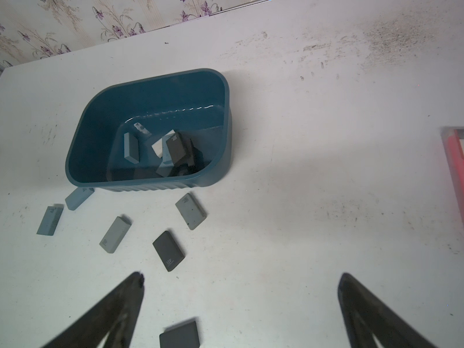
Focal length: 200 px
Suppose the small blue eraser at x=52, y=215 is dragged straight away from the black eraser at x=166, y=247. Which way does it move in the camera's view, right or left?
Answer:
Left.
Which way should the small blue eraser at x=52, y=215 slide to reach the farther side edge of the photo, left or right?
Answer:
Right.
